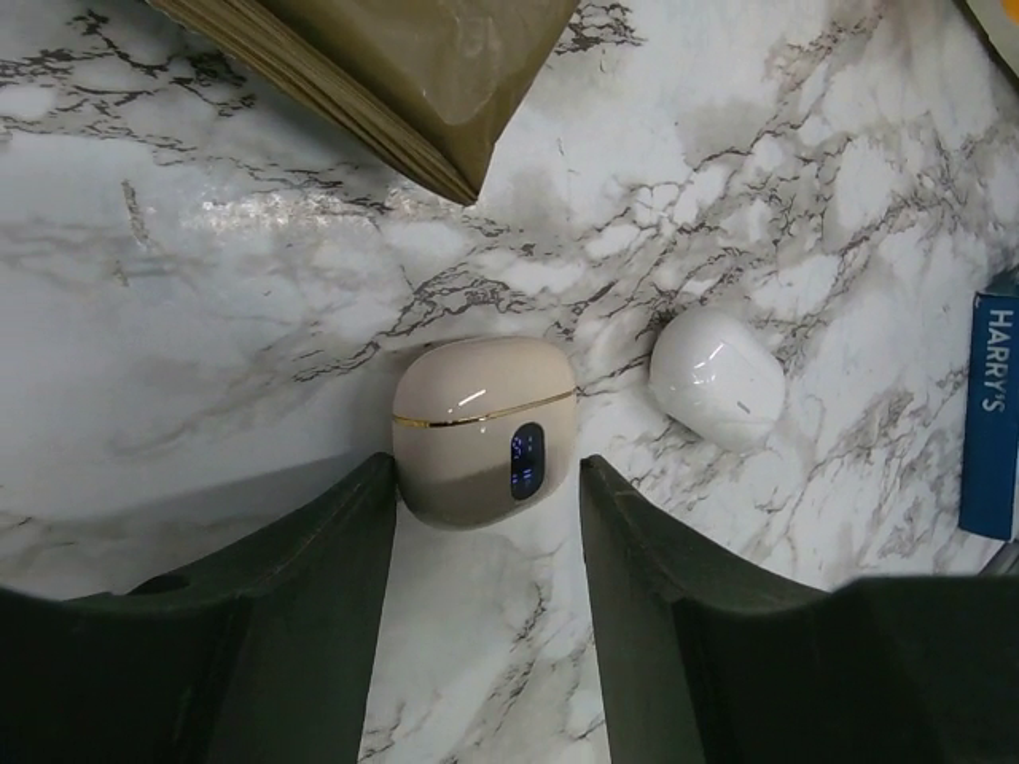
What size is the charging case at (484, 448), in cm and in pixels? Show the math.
True span ≈ 4.4 cm
Edge pixels: (484, 339), (484, 524)
Span in pixels = 524 − 339 = 185 px
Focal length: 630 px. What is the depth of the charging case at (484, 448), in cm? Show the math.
Distance = focal length × true span / span in pixels = 630 × 4.4 / 185 = 15.0 cm
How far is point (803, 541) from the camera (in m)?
0.312
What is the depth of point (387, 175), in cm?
14.3
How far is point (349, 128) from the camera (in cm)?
11.3
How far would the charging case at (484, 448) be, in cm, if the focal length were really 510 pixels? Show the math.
Distance = focal length × true span / span in pixels = 510 × 4.4 / 185 = 12.1 cm
